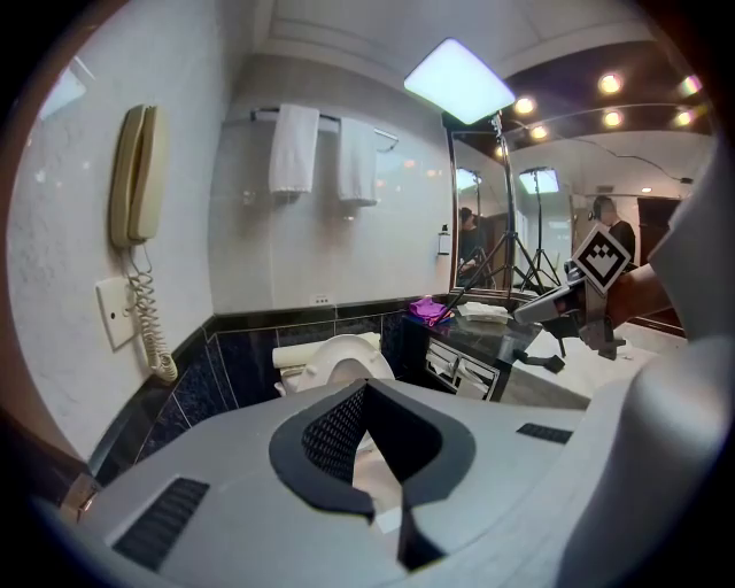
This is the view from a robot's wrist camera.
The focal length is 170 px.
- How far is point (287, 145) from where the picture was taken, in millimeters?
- 435 millimeters
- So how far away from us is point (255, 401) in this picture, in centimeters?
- 60.7 centimeters
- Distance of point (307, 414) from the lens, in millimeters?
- 66 millimeters
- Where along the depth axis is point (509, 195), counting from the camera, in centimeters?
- 58.7 centimeters
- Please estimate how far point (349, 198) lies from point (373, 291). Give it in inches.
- 15.6 inches
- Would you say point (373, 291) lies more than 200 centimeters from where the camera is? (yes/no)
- no
